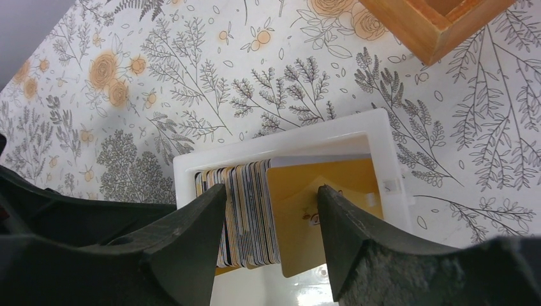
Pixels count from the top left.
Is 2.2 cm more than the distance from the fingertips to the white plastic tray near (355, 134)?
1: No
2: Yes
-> 1: No
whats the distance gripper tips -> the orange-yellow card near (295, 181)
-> 1.7 cm
